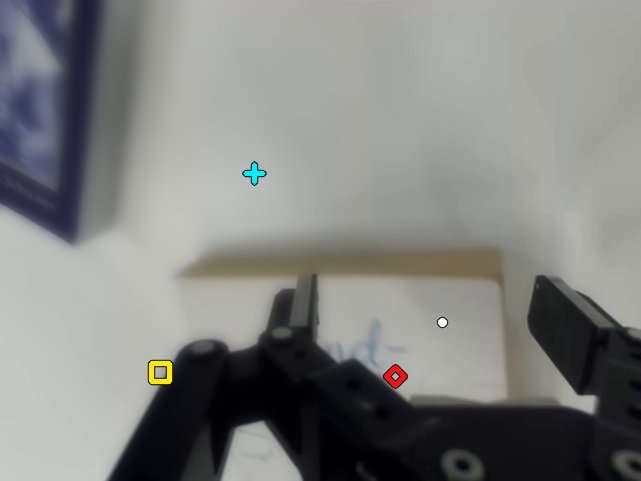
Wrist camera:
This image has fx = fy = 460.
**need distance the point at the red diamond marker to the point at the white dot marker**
3.7 centimetres

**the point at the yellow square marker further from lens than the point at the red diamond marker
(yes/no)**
Yes

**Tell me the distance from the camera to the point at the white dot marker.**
18.6 centimetres

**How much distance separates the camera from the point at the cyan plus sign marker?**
20.8 centimetres

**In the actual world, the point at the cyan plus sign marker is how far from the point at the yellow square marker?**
15.4 centimetres

